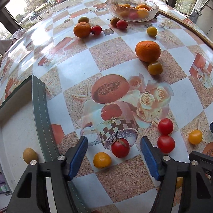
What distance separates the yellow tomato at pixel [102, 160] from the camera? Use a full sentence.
The yellow tomato at pixel [102, 160] lies at roughly 0.106 m from the camera.
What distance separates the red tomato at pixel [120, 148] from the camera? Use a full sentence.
The red tomato at pixel [120, 148] lies at roughly 0.106 m from the camera.
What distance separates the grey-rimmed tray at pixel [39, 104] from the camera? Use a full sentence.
The grey-rimmed tray at pixel [39, 104] lies at roughly 0.119 m from the camera.
